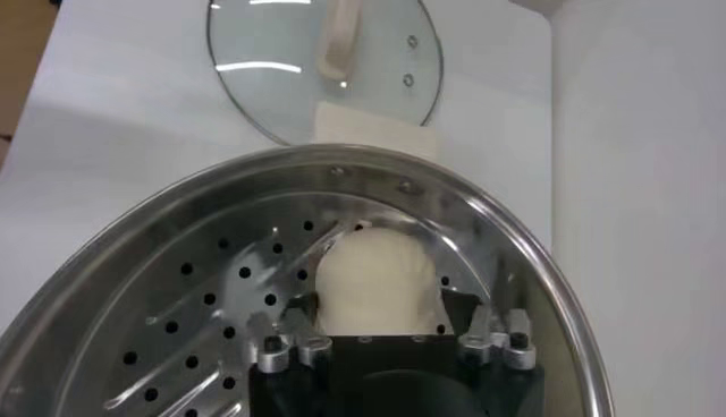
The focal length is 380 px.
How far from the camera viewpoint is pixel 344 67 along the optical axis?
41.5cm

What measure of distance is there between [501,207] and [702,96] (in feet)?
1.004

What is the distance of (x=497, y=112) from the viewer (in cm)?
50.4

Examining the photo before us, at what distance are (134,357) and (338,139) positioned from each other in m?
0.168

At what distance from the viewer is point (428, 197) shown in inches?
8.97

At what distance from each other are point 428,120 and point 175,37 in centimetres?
29.6

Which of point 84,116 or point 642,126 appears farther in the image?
point 642,126

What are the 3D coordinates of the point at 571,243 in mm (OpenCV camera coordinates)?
(257, 38, 472)

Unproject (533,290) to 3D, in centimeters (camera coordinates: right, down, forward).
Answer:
(10.4, 4.8, 23.4)

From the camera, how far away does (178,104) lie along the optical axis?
0.384 meters

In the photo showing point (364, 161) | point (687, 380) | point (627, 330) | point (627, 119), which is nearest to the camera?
point (364, 161)

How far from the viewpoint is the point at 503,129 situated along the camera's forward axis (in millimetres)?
501

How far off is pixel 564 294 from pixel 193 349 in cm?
21.9

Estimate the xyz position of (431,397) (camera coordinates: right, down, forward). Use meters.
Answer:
(0.022, 0.062, 0.126)

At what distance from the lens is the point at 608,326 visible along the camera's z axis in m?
0.405

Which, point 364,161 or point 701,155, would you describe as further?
point 701,155

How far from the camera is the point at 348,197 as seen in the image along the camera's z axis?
25.7 centimetres

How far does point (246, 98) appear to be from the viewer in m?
0.405

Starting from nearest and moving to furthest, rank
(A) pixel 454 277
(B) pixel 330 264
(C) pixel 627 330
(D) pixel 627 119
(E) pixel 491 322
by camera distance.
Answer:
(E) pixel 491 322 < (B) pixel 330 264 < (A) pixel 454 277 < (C) pixel 627 330 < (D) pixel 627 119

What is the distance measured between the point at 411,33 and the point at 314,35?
126 mm

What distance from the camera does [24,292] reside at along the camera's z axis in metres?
0.316

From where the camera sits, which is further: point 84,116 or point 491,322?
point 84,116

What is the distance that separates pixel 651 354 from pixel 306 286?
0.347 meters
